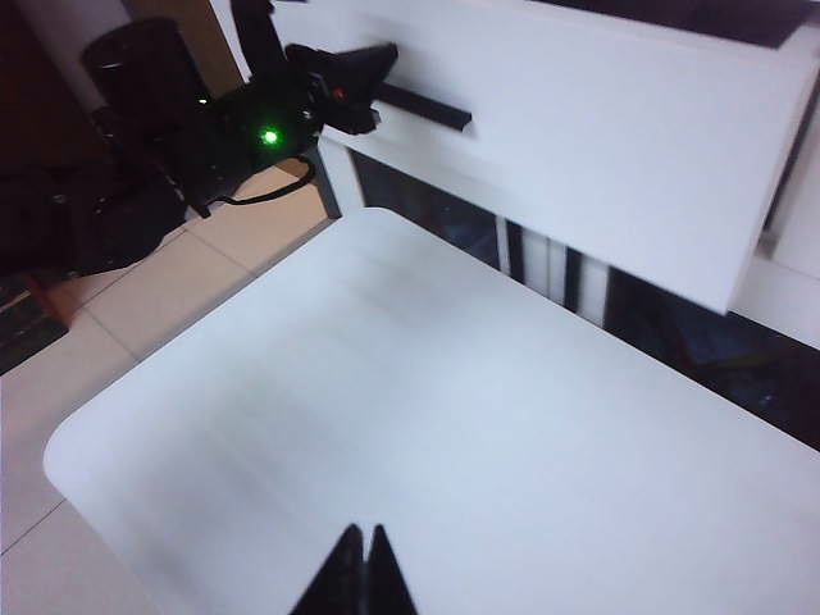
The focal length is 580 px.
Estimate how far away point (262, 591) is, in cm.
46.4
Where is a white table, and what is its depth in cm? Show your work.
Position in the image: (386, 410)
Opposite edges: (76, 411), (746, 411)
Span in pixels = 746 - 76 = 670 px
True span ~ 64.5 cm
Distance from the camera = focal length * true span / span in pixels = 580 * 64.5 / 670 = 55.8 cm
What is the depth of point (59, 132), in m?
1.89
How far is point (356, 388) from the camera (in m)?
0.57
